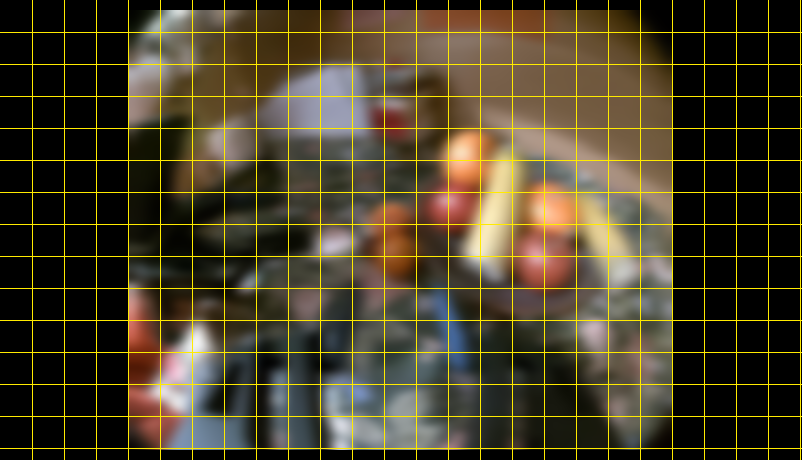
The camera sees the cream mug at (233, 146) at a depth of 9.6 in.
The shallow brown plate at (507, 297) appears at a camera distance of 5.3 in.
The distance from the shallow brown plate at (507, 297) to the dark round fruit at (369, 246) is 4.7 in.
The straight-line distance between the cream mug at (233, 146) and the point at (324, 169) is 6.5 in.
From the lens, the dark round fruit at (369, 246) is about 7.2 in away.
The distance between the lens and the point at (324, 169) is 12.1 in.
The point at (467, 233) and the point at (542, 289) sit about 3.1 in from each other.
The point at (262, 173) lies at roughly 12.0 in from the camera.
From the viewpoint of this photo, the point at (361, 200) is 9.8 in away.
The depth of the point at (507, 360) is 2.2 in.
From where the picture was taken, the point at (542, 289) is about 4.7 in away.
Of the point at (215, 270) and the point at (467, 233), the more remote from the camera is the point at (467, 233).
